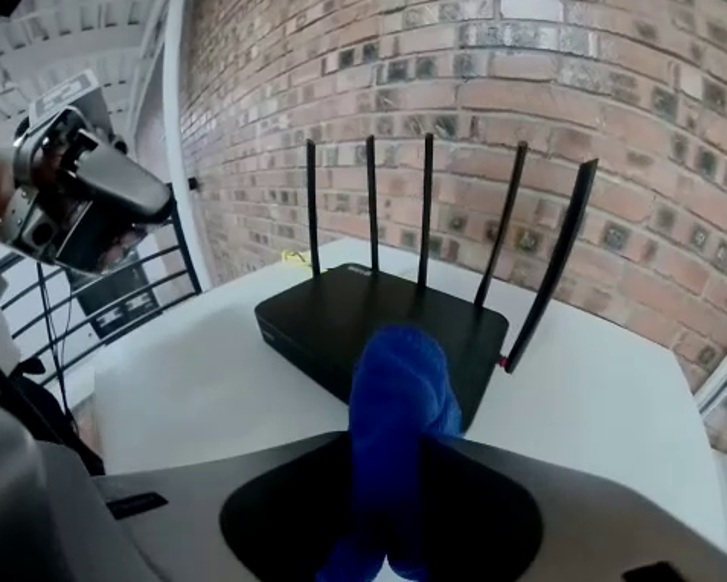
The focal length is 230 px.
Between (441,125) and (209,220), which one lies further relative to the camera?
(209,220)

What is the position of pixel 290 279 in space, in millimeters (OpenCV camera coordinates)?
(-137, -22, 426)

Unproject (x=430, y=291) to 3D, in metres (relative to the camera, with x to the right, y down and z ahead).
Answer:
(0.086, 0.000, 0.286)

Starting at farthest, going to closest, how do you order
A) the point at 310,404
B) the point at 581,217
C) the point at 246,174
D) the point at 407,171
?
the point at 246,174
the point at 407,171
the point at 310,404
the point at 581,217

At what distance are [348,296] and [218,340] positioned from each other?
18.7 cm

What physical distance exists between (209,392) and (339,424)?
0.148 meters

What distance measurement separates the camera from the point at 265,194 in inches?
33.92

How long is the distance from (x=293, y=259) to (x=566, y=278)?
1.838 feet

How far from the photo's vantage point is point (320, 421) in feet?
0.614

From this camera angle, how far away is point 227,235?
1281mm

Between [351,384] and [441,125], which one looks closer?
[351,384]

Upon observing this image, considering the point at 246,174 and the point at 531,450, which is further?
the point at 246,174

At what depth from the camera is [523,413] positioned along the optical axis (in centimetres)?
17.7

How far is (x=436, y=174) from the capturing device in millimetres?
438

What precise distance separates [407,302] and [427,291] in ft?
0.124

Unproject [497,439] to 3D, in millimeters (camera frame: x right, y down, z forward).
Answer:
(118, 132, 159)

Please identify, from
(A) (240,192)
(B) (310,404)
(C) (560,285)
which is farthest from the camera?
(A) (240,192)

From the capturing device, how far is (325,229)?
716mm

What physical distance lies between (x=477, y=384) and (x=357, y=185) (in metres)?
0.554

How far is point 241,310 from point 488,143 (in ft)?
1.676

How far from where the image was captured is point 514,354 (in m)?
0.186

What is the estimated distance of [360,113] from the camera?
19.19 inches

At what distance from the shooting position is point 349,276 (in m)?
0.325
